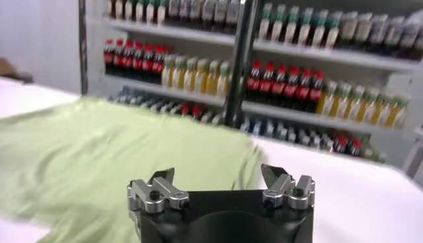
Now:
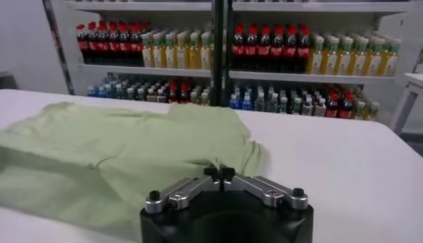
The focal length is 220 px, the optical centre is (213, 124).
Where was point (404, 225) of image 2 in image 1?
out of view
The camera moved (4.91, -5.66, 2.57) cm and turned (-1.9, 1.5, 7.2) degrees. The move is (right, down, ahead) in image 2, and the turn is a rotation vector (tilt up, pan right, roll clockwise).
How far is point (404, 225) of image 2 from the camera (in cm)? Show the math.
Same point in image 1: out of view, so can't triangulate
Depth by eye: about 29.2 cm
